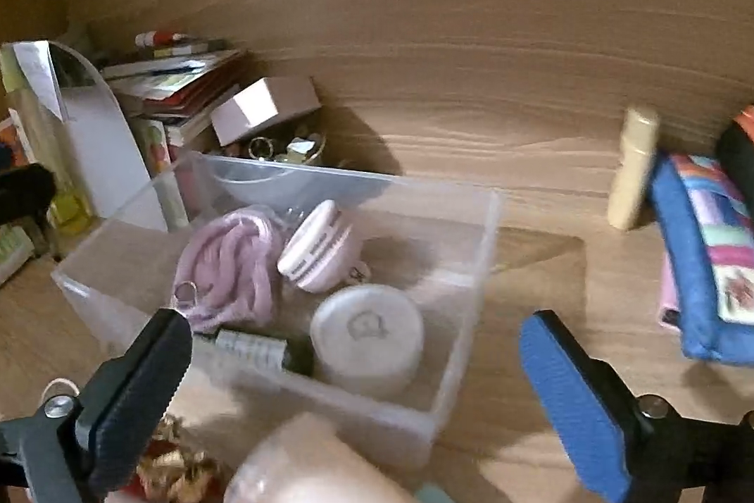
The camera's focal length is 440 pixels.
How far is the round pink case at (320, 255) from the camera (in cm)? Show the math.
True span ≈ 5.7 cm
Edges: (296, 287), (350, 218)
Span in pixels = √((350 - 296)² + (287 - 218)²) = 88 px
Distance = focal length · true span / span in pixels = 440 · 5.7 / 88 = 28.5 cm
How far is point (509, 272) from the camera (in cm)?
30.0
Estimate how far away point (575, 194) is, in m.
0.360
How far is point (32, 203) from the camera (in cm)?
13.4
